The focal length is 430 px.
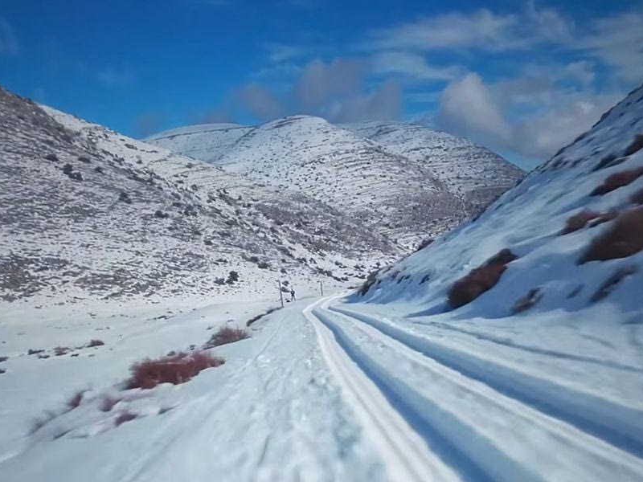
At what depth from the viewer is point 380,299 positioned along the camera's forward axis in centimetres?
2465

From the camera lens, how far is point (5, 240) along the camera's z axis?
96.6 feet

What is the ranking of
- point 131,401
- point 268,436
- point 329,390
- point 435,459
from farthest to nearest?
point 131,401
point 329,390
point 268,436
point 435,459

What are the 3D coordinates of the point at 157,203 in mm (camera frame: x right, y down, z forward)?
(-17306, -3946, 45498)

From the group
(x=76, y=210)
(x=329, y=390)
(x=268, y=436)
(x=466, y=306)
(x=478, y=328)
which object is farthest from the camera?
(x=76, y=210)

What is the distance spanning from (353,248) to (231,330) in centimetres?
5455

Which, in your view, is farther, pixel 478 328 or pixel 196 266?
pixel 196 266

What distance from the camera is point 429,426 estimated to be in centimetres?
483

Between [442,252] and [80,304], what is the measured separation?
2267cm

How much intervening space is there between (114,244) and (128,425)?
32.3 m

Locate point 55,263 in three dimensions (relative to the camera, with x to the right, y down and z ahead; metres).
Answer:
(-18.64, 1.61, 30.03)

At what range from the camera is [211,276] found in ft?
127

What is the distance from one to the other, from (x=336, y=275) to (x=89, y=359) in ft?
150

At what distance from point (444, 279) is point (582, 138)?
53.6 feet

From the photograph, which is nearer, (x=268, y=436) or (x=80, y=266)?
(x=268, y=436)

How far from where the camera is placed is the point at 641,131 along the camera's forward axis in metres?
18.7

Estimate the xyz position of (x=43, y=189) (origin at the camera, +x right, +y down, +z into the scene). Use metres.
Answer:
(-23.63, -4.32, 36.42)

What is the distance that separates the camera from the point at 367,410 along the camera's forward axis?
5.61 meters

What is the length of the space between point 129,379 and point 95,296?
72.1ft

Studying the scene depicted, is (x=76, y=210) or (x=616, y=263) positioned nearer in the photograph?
(x=616, y=263)

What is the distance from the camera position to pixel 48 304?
26204 mm

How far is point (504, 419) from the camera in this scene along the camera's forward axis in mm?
4600

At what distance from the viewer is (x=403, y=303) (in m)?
19.7
